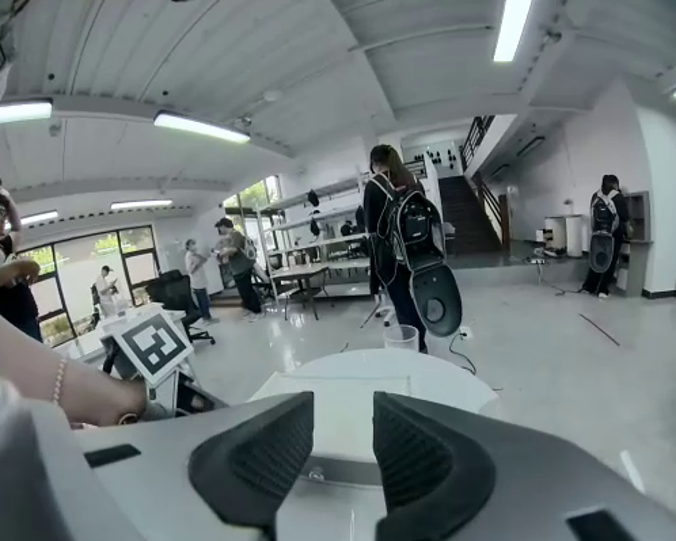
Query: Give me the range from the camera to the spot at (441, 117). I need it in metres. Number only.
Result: 2.54
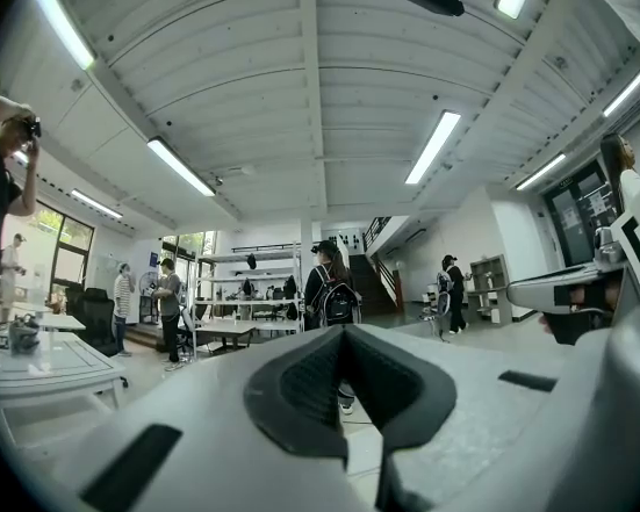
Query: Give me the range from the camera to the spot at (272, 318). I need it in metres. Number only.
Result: 3.39
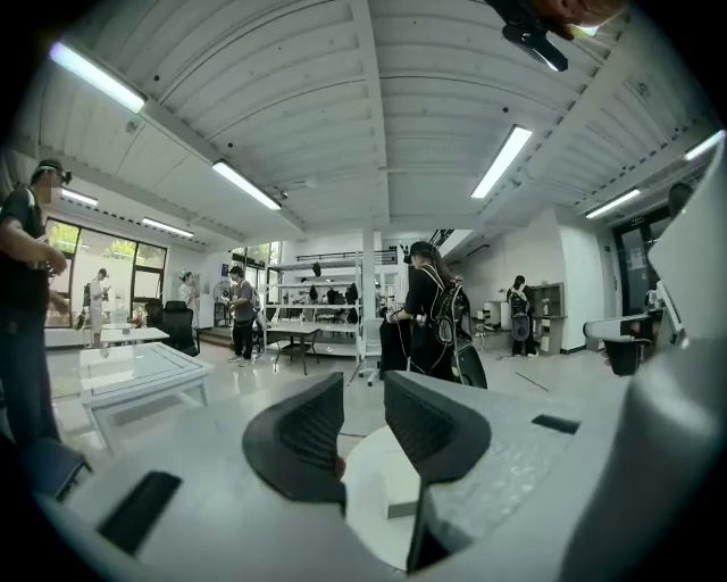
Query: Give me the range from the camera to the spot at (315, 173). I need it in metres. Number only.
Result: 2.10
